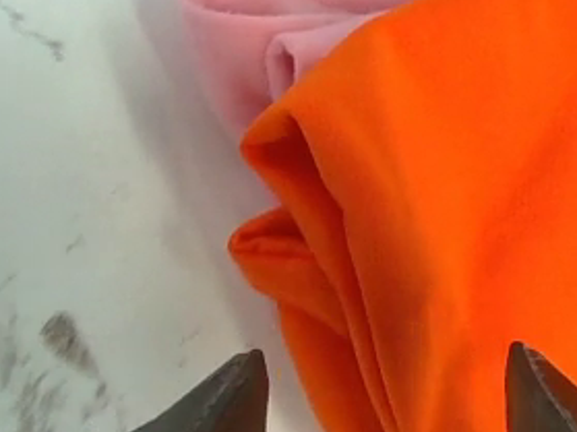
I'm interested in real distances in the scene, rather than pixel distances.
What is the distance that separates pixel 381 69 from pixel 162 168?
2.18 inches

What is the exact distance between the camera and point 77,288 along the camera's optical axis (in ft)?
0.58

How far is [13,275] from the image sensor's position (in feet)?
0.56

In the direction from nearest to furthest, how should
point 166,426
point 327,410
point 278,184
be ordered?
1. point 166,426
2. point 278,184
3. point 327,410

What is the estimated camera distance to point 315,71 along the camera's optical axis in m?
0.16

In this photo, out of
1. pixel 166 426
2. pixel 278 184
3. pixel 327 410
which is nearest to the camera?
pixel 166 426

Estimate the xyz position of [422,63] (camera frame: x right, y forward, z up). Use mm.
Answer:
(29, 176, 33)

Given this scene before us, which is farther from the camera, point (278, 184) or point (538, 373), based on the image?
point (278, 184)

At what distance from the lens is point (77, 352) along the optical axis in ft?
0.57

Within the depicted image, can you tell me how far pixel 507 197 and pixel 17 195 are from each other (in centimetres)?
10.5

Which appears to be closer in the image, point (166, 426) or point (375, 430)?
point (166, 426)

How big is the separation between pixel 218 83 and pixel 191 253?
0.127 ft

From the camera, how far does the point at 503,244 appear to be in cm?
17.9

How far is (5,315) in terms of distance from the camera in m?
0.17

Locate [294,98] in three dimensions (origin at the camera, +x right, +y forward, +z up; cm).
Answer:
(0.1, 15.2, 2.1)

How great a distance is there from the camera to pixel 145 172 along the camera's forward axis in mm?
187

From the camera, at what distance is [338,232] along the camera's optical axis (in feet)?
0.52

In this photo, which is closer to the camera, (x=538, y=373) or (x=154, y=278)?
(x=538, y=373)

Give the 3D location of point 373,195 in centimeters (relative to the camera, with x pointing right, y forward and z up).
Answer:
(1.6, 15.4, 0.4)

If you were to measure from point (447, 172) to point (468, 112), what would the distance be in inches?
0.69

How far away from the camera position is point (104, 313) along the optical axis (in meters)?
0.18

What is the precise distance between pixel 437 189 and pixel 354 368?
43 mm

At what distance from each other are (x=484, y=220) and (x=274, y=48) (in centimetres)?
5.9
